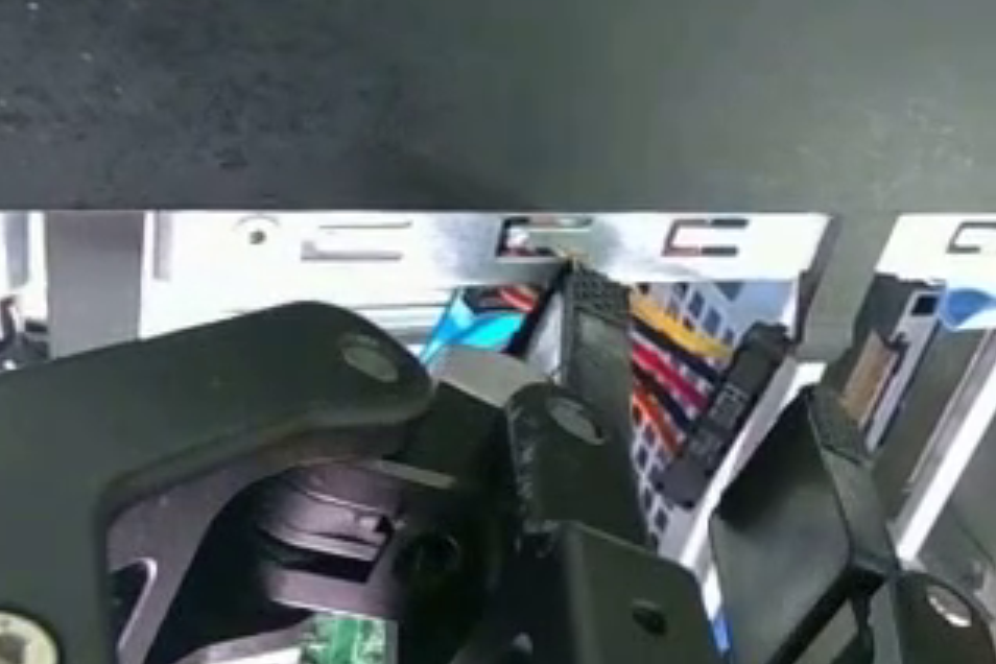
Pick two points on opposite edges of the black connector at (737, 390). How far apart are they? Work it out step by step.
Real size ≈ 2.6 cm
Opposite edges: (671, 502), (776, 327)
Size in pixels = √((776 − 671)² + (502 − 327)²) = 204 px
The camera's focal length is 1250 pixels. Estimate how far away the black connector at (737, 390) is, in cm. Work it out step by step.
Distance = focal length × real size / size in pixels = 1250 × 2.6 / 204 = 15.9 cm
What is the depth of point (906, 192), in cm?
15.8
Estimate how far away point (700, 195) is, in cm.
14.3
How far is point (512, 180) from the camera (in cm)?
13.0
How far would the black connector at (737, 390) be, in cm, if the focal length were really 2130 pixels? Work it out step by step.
Distance = focal length × real size / size in pixels = 2130 × 2.6 / 204 = 27.1 cm
